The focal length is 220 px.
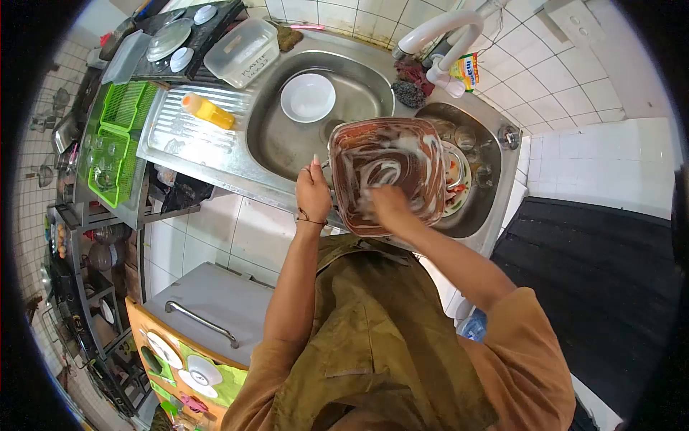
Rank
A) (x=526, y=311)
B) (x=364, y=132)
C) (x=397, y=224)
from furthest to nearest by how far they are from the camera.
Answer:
(x=364, y=132) > (x=397, y=224) > (x=526, y=311)

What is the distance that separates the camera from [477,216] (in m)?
0.609

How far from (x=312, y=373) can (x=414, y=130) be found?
523 mm

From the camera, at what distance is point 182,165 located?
464mm

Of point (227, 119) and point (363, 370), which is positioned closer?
point (363, 370)

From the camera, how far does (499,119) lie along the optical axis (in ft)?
1.708

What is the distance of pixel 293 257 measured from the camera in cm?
35.7

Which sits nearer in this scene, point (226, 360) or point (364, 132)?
point (364, 132)

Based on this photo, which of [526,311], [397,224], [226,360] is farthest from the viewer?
[226,360]

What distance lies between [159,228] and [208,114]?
1496 millimetres

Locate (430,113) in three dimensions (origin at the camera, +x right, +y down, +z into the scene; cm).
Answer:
(23.6, -31.7, 57.2)

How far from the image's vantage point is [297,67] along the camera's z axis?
1.699 feet

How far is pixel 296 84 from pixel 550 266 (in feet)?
5.326

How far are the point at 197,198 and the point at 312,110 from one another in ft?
1.904

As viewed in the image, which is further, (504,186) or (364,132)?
(504,186)

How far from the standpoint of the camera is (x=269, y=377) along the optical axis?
9.17 inches

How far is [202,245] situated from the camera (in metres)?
1.286

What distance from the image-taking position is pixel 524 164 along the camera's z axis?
4.592 feet

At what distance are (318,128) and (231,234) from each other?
1008 millimetres

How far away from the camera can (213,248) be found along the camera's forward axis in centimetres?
129.4

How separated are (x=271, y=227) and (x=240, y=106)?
90.4 cm

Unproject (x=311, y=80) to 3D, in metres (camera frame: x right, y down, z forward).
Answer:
(-0.119, -0.421, 0.564)

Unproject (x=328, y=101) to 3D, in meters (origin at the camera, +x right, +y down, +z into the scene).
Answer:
(-0.066, -0.342, 0.572)
